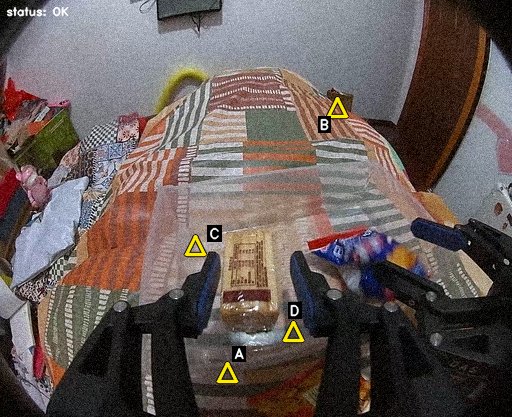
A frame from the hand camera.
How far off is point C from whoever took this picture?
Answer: Approx. 21.3 centimetres
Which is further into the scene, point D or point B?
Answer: Point B
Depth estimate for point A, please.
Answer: Approx. 11.7 centimetres
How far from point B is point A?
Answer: Approx. 60.6 centimetres
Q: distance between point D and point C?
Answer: Approx. 13.9 centimetres
